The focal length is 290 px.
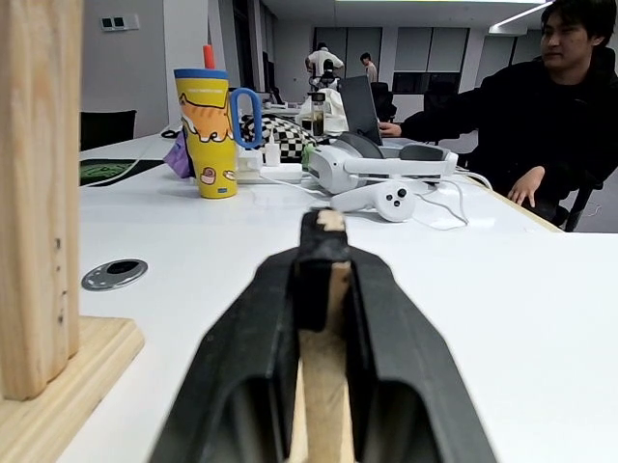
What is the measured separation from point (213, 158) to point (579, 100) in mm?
1218

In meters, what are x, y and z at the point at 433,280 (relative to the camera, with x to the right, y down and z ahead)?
(0.121, 0.033, 0.294)

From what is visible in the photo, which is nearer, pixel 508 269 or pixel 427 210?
pixel 508 269

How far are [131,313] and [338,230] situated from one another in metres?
0.24

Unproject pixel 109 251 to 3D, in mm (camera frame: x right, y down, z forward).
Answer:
(-237, 5, 345)

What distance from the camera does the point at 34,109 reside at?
0.367 feet

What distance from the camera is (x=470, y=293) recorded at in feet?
0.90

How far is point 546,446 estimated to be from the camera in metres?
0.15

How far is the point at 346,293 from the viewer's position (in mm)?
73

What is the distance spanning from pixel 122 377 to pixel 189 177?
56.8 centimetres

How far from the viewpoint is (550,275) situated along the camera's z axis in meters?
0.30

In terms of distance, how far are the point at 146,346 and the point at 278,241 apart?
0.19 metres

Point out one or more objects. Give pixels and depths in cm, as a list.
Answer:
- thin crossbar [324,371]: 8.2 cm

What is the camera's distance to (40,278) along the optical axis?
0.13 m

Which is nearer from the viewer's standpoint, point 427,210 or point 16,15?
point 16,15

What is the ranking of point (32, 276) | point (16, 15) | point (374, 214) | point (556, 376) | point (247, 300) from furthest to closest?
point (374, 214) > point (556, 376) > point (32, 276) > point (16, 15) > point (247, 300)

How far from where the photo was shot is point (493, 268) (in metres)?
0.31

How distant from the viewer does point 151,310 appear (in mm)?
249
